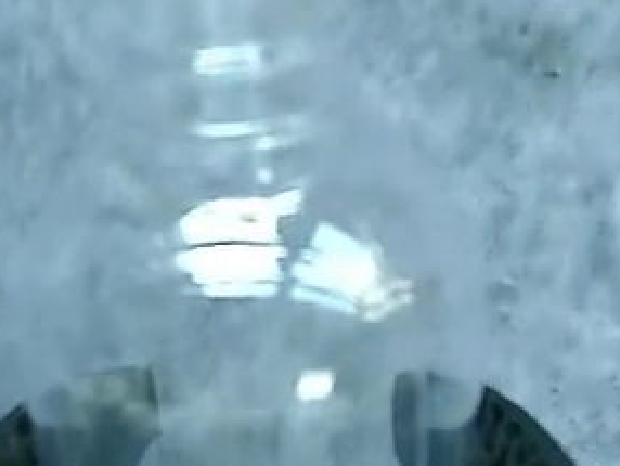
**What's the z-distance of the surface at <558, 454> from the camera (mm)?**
105 mm

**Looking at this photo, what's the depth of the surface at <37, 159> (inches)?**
5.2 in

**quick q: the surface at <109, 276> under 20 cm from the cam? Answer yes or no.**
yes

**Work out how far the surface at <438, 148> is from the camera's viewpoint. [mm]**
136 mm

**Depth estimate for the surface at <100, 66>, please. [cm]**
13.2 cm

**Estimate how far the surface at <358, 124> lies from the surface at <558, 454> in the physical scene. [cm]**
4.9 cm

